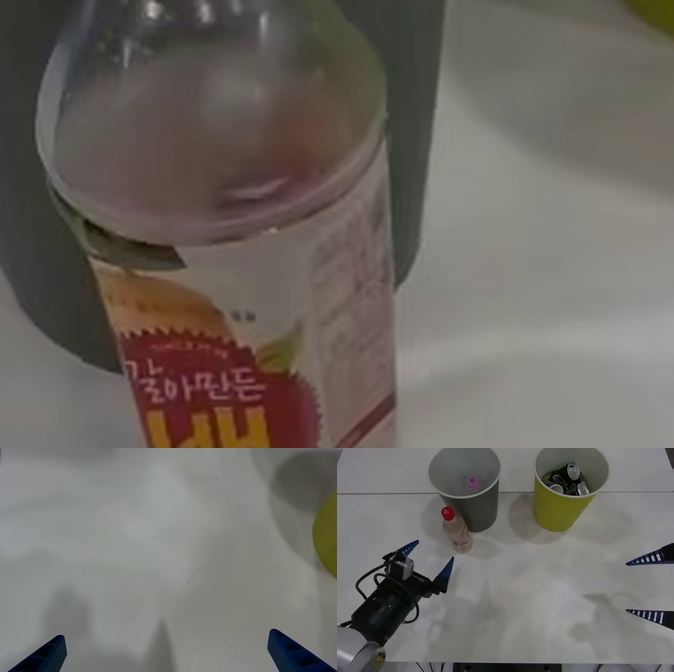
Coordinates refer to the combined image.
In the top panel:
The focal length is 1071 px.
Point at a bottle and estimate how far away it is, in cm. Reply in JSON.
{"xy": [227, 250], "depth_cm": 18.8}
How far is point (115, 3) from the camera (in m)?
0.182
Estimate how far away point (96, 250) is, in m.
0.201
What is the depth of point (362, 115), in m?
0.193
